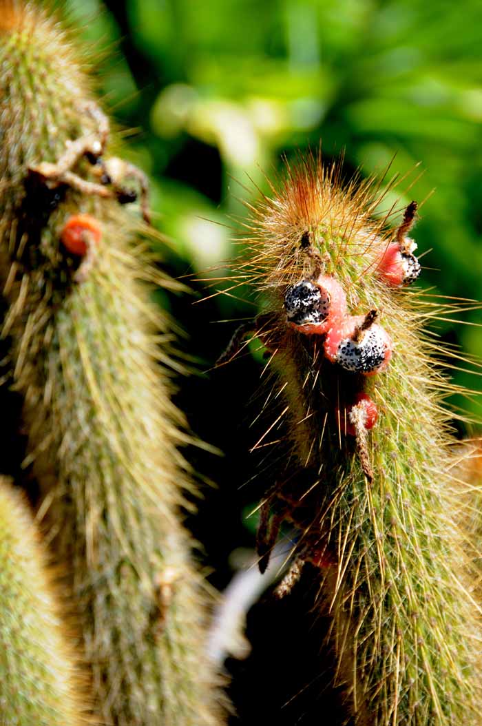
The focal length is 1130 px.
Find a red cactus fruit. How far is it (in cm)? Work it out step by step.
Location: (359, 345)
Opposite edges: (326, 337), (391, 353)
Apparent size = sqrt((391 - 326)^2 + (353 - 337)^2) = 67 px
Real size: about 1.9 cm
Distance = focal length * real size / apparent size = 1130 * 1.9 / 67 = 32.0 cm
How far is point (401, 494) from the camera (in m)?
0.35
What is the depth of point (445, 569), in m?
0.36
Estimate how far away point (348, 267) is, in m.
0.33
